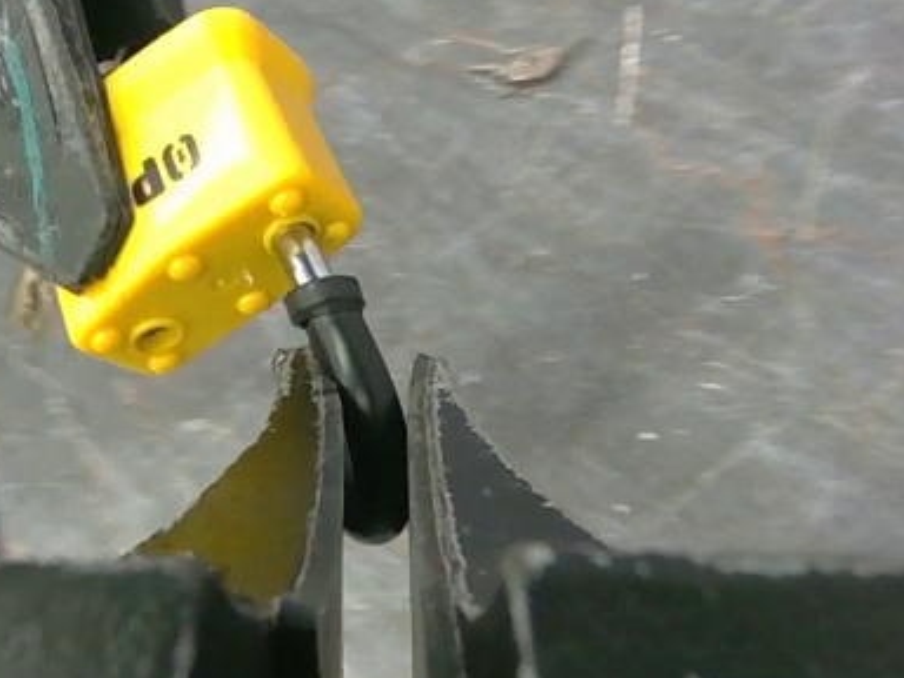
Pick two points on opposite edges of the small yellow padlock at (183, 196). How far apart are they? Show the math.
Real size ≈ 4.2 cm
Endpoints: (106, 81), (260, 312)
Size in the image = √((260 - 106)² + (312 - 81)²) = 278 px
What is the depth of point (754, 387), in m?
0.330
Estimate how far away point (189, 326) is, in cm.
15.1
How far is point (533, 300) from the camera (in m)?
0.373
